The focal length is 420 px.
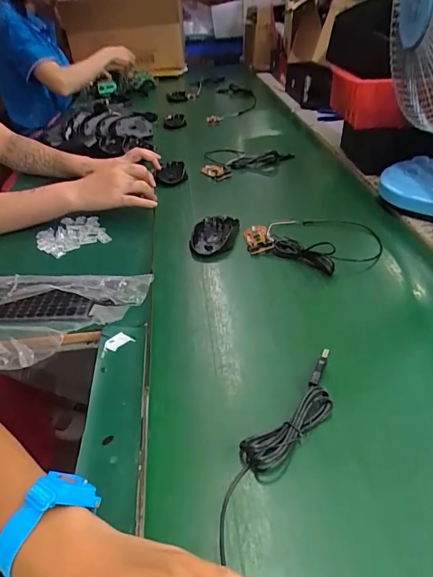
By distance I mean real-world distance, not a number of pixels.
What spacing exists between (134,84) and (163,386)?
1.413 m

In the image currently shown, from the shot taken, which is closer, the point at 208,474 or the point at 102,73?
the point at 208,474

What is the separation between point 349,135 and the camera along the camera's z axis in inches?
33.78

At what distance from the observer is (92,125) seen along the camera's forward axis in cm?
105.4

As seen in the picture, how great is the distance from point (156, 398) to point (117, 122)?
29.14 inches

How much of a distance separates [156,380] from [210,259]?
0.188 m

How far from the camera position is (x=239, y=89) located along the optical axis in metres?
1.510

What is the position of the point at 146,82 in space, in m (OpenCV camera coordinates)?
(-0.261, -0.762, 1.540)

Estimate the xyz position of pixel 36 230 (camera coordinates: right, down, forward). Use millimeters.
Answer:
(-292, -94, 675)

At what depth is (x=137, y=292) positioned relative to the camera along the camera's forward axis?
1.745 ft

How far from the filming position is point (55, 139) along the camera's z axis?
1087 mm

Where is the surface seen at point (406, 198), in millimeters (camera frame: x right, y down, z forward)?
(311, -147, 679)

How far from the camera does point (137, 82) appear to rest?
1584mm

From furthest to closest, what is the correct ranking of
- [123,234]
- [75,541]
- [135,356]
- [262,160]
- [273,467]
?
[262,160]
[123,234]
[135,356]
[273,467]
[75,541]

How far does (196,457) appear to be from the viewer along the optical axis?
0.601 meters

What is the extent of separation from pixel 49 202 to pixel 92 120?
47.2cm

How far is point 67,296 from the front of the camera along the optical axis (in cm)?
52.3

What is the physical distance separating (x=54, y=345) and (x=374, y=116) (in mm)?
717

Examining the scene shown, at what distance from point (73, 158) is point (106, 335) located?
1.766ft

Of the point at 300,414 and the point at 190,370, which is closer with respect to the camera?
the point at 300,414

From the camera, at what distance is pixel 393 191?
2.278 feet

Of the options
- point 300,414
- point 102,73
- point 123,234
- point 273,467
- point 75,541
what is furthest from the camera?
point 102,73

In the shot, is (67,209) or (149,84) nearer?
(67,209)
